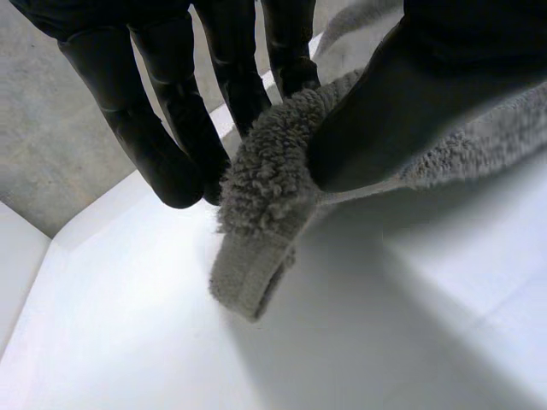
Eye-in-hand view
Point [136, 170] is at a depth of 0.581 meters.
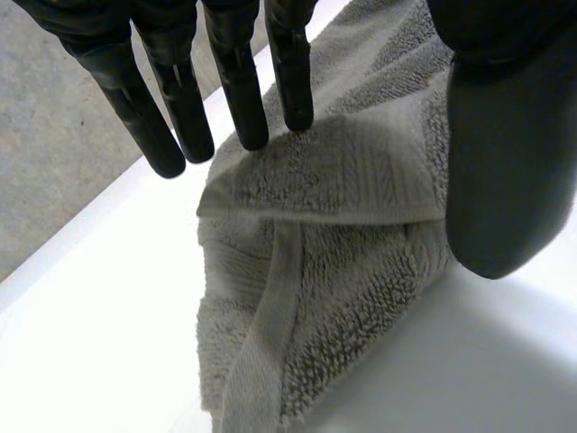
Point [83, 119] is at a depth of 0.575 meters.
